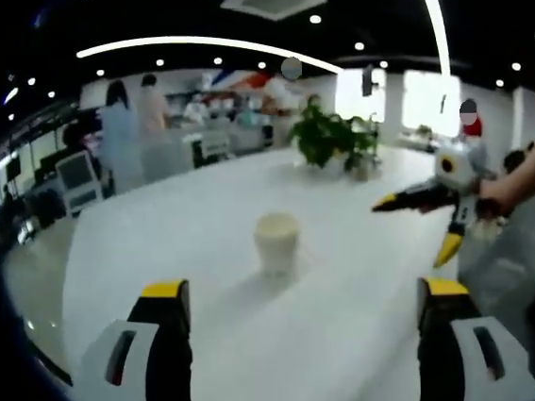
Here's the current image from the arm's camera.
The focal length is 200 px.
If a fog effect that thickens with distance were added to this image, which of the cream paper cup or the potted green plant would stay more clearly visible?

the cream paper cup

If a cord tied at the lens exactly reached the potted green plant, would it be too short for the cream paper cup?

no

